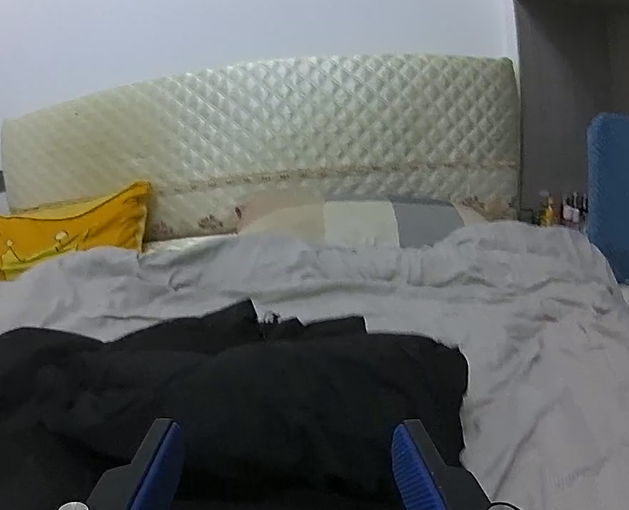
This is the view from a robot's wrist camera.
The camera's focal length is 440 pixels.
the depth at the spot at pixel (471, 444)? Reply in plain English.
Answer:
From the lens, the spot at pixel (471, 444) is about 0.41 m away.
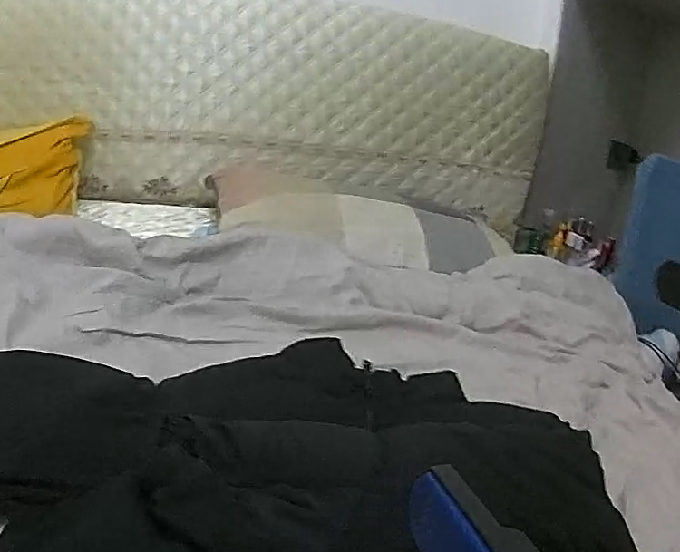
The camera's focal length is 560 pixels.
the depth at the spot at pixel (51, 268)? Reply in plain English.
Answer:
From the lens, the spot at pixel (51, 268) is about 0.72 m away.
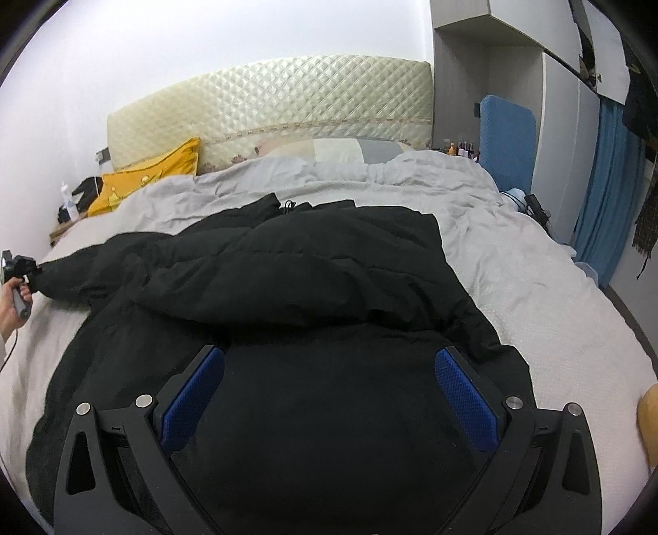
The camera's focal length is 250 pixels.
the depth at the spot at pixel (165, 167)? Reply in plain English.
Answer:
From the lens, the spot at pixel (165, 167) is about 0.88 m away.
